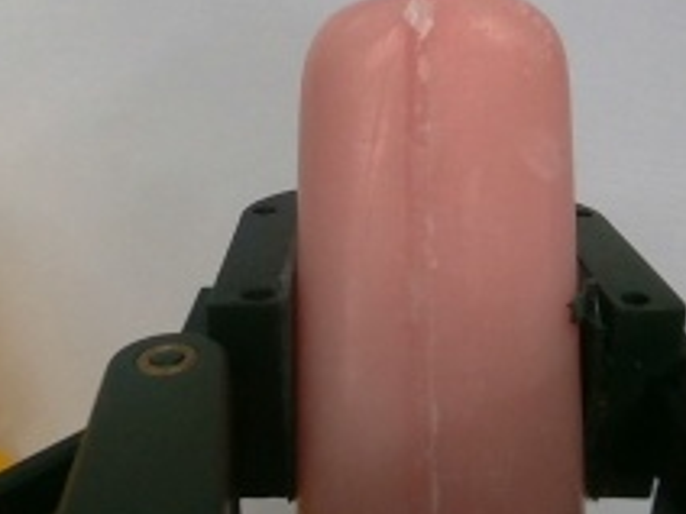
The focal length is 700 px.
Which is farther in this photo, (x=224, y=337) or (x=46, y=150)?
(x=46, y=150)

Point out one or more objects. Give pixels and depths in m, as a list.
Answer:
- pink sausage [431,282]: 0.077 m

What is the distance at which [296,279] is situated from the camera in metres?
0.088

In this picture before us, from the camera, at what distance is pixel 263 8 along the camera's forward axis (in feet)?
0.700

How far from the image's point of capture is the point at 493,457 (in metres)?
0.075

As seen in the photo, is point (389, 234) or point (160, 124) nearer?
point (389, 234)

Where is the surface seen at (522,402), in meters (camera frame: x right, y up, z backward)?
(0.020, -0.016, -0.076)

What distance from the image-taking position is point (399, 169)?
7.9 cm

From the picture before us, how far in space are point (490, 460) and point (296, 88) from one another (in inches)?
6.02

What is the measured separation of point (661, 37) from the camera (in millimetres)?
211

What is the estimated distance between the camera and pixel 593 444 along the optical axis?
8.1 centimetres

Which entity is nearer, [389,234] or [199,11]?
[389,234]

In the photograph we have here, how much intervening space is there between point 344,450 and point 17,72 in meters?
0.177

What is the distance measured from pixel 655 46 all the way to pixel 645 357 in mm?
165

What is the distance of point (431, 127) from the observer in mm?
79

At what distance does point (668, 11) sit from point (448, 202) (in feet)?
0.578

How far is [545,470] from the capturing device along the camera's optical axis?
0.076 metres

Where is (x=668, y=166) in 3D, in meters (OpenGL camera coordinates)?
(0.095, 0.027, -0.202)
